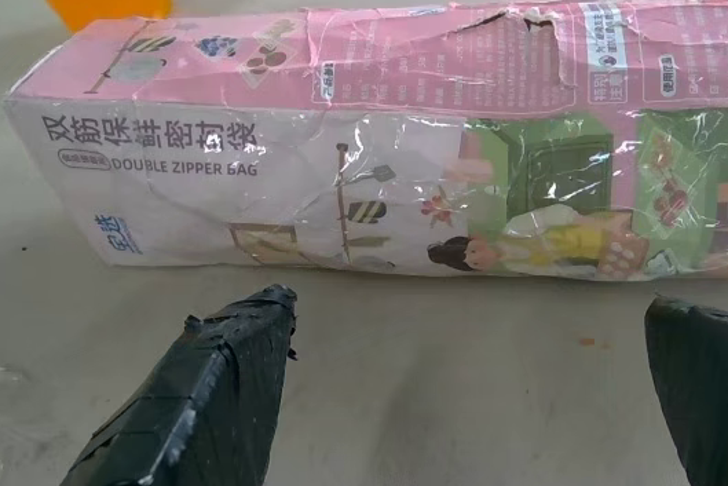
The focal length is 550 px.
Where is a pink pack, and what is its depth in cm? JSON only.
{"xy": [529, 135], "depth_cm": 13.3}
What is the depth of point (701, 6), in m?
0.144
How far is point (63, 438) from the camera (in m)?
0.142
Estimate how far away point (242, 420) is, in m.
0.075
